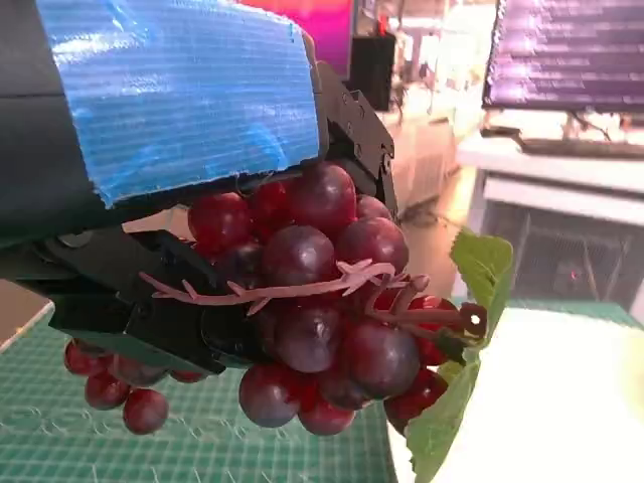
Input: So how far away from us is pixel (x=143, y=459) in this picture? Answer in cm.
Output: 24.0 cm.
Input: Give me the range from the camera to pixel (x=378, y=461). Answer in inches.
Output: 9.8 in.
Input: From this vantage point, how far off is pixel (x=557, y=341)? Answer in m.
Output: 0.306 m.
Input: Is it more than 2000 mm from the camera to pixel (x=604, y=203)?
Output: Nope.
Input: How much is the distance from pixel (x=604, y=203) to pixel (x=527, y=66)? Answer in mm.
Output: 442 mm.
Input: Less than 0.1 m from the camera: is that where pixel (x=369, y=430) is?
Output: Nope.
